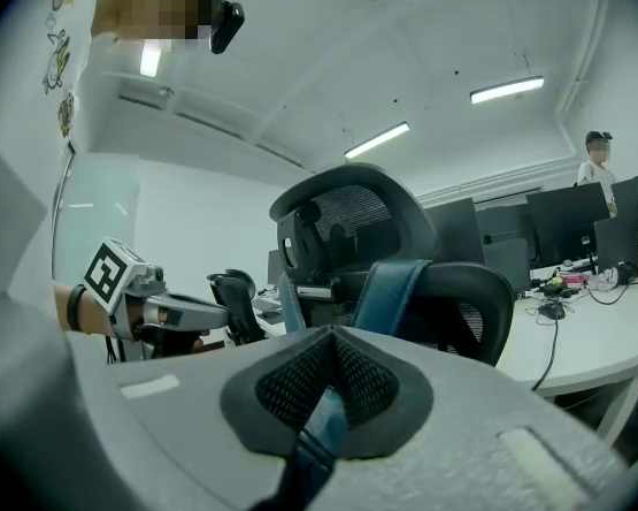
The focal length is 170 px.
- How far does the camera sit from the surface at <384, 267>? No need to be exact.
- 21 cm
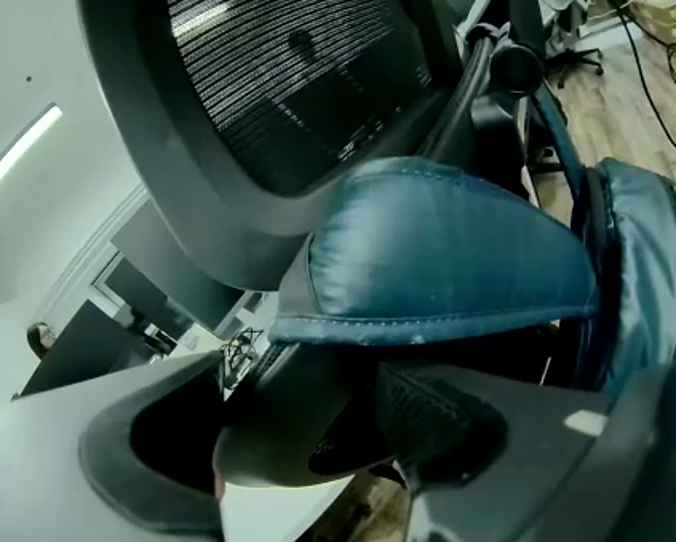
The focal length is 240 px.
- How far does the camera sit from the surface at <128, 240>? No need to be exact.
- 37 cm
